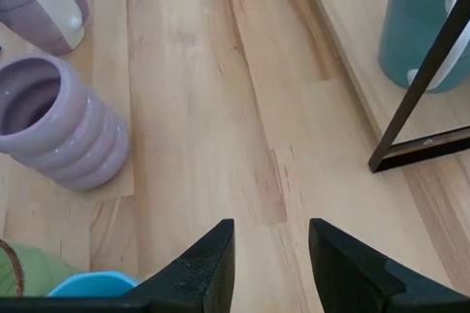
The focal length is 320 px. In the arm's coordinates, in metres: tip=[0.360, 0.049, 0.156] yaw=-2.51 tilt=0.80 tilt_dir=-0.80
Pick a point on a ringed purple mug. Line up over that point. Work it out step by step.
Ringed purple mug: pixel (25, 112)
Where the gripper would land: (289, 284)
Error right in the picture ≈ -0.221 m
Error up in the picture ≈ 0.137 m
Picture right, in the arm's axes = (cos(yaw), sin(yaw)) = (cos(-2.51), sin(-2.51)) = (-0.807, -0.590)
Picture up, in the arm's axes = (-sin(yaw), cos(yaw)) = (0.590, -0.807)
Move = error right × picture right + error up × picture up = -0.221 × (-0.807, -0.590) + 0.137 × (0.590, -0.807) = (0.259, 0.020) m
Goal = tip + move = (0.360, 0.049) + (0.259, 0.020) = (0.619, 0.069) m
Length of the move = √(0.259² + 0.020²) = 0.260 m
Lined up to begin with (within 0.02 m)? 0.260 ≥ 0.02, so no
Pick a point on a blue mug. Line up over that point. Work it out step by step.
Blue mug: pixel (415, 19)
Where the gripper would land: (289, 284)
Error right in the picture ≈ 0.097 m
Error up in the picture ≈ 0.160 m
Picture right, in the arm's axes = (cos(yaw), sin(yaw)) = (cos(-2.51), sin(-2.51)) = (-0.807, -0.590)
Picture up, in the arm's axes = (-sin(yaw), cos(yaw)) = (0.590, -0.807)
Move = error right × picture right + error up × picture up = 0.097 × (-0.807, -0.590) + 0.160 × (0.590, -0.807) = (0.016, -0.186) m
Goal = tip + move = (0.360, 0.049) + (0.016, -0.186) = (0.376, -0.137) m
Length of the move = √(0.016² + (-0.186)²) = 0.187 m
Lined up to begin with (within 0.02 m)? 0.187 ≥ 0.02, so no
